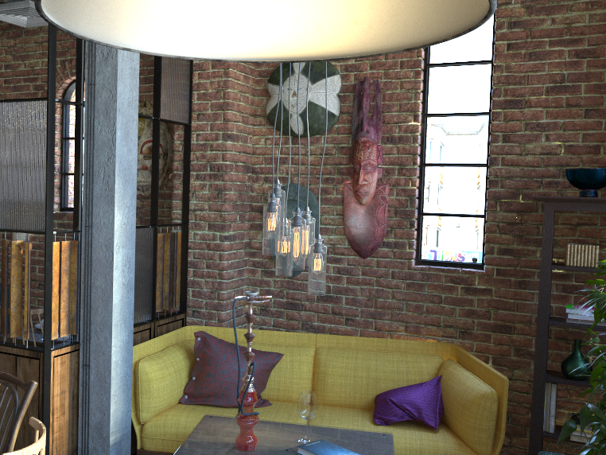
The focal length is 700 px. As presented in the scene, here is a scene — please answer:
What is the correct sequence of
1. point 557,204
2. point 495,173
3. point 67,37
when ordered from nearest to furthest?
point 557,204 < point 495,173 < point 67,37

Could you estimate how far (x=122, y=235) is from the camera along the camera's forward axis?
11.7 ft

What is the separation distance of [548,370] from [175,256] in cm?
229

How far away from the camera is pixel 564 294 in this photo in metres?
4.22

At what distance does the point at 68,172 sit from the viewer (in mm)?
5578

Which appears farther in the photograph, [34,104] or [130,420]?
[130,420]

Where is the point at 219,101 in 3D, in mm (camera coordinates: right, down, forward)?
(-544, -825, 4550)

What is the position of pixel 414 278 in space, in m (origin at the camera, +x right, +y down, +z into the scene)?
(0.68, 0.32, 4.51)

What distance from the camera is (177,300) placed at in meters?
4.60

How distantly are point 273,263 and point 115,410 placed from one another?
1.64 meters

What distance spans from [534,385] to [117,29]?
3514 mm

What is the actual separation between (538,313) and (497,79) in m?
1.37

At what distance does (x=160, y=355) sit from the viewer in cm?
402

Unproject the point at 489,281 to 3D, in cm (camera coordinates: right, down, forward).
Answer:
(109, 32, 435)

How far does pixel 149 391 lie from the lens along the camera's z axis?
3825mm

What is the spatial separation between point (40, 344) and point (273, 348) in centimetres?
143

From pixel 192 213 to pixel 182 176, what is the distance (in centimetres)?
26

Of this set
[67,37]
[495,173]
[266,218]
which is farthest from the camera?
[67,37]

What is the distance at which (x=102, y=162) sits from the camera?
11.5 ft

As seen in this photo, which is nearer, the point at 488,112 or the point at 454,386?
the point at 454,386

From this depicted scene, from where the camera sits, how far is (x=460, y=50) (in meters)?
4.49

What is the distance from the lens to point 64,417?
3536 millimetres

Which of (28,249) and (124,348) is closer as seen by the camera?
(28,249)
